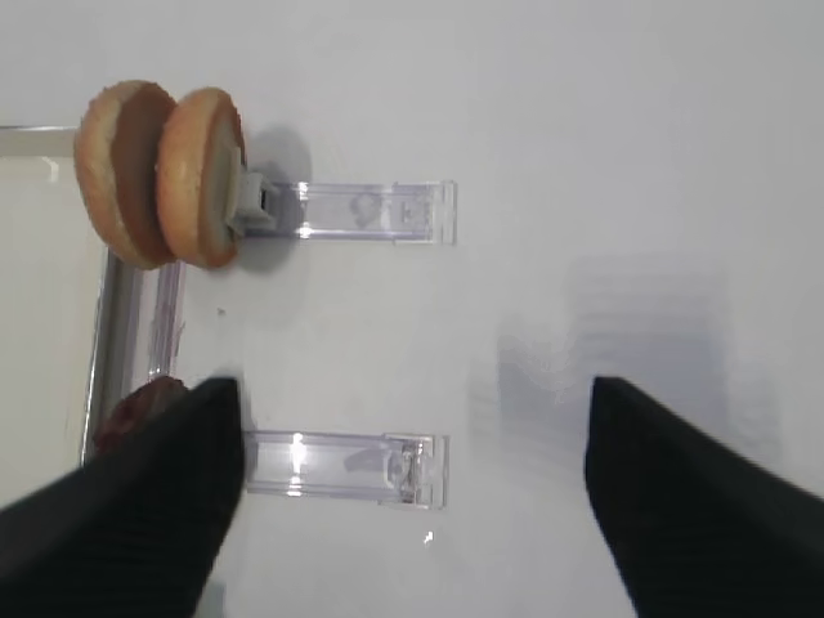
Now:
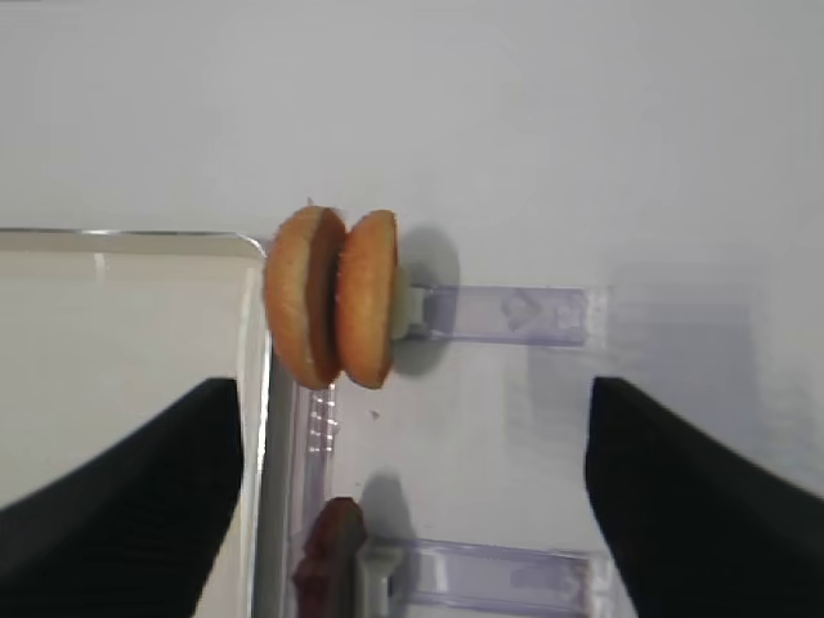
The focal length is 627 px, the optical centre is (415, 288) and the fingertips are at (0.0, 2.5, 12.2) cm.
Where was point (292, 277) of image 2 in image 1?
[99, 133]
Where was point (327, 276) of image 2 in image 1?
[149, 147]
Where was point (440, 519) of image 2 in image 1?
[281, 410]
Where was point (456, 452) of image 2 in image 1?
[299, 345]
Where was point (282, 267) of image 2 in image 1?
[91, 125]
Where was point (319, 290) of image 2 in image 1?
[138, 159]
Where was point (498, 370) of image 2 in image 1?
[346, 265]
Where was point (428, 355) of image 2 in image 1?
[276, 253]
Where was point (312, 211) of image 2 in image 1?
[134, 82]
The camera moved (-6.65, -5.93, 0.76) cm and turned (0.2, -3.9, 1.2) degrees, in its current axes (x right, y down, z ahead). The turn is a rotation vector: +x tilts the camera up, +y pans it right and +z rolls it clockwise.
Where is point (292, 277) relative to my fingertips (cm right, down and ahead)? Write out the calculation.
Match in image 1: (99, 133)
Lens distortion: small
Without the rotation = (99, 133) rotated by (-0.2, 3.9, -1.2) degrees = (148, 146)
Disparity in x = 148 − 292 = -144 px
Pixels from centre = 148 − 415 = -267 px
Depth = (focal length × move right − pixels from centre × move ahead) / disparity = (627 × (-6.65) − (-267) × 0.76) / (-144) = (-4169.55 − (-202.92)) / (-144) = -3966.63 / (-144) = 27.5 cm
Right of the camera = (x − centre x) × depth / focal length = (292 − 415) × 27.5 / 627 = -5.4 cm
Down from the camera = (y − centre y) × depth / focal length = (277 − 288) × 27.5 / 627 = -0.5 cm
Offset = (right, down, depth) − fingertips = (-5.4, -0.5, 27.5) − (0.0, 2.5, 12.2) = (-5.4, -3.0, 15.3) cm
Between the fingers? no
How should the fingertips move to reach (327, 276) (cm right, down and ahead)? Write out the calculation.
Match in image 1: (149, 147)
Lens distortion: small
Without the rotation = (149, 147) rotated by (-0.2, 3.9, -1.2) degrees = (195, 158)
Disparity in x = 195 − 327 = -132 px
Pixels from centre = 195 − 415 = -220 px
Depth = (focal length × move right − pixels from centre × move ahead) / disparity = (627 × (-6.65) − (-220) × 0.76) / (-132) = (-4169.55 − (-167.2)) / (-132) = -4002.35 / (-132) = 30.3 cm
Right of the camera = (x − centre x) × depth / focal length = (327 − 415) × 30.3 / 627 = -4.3 cm
Down from the camera = (y − centre y) × depth / focal length = (276 − 288) × 30.3 / 627 = -0.6 cm
Offset = (right, down, depth) − fingertips = (-4.3, -0.6, 30.3) − (0.0, 2.5, 12.2) = (-4.3, -3.1, 18.1) cm
Between the fingers? no
